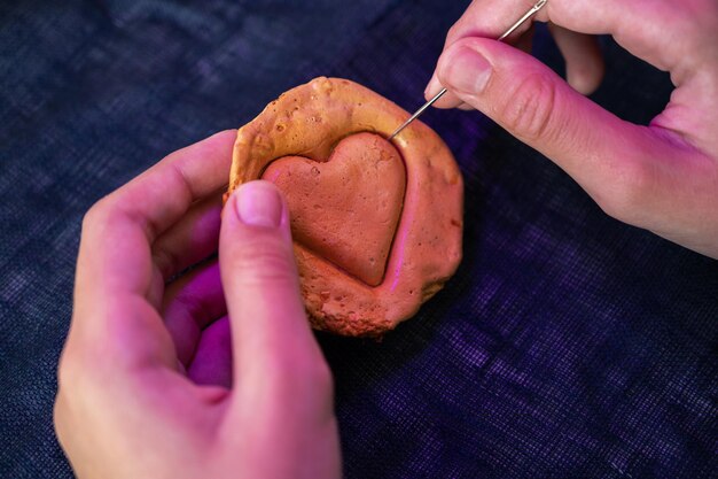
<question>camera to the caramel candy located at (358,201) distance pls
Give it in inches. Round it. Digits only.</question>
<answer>10</answer>
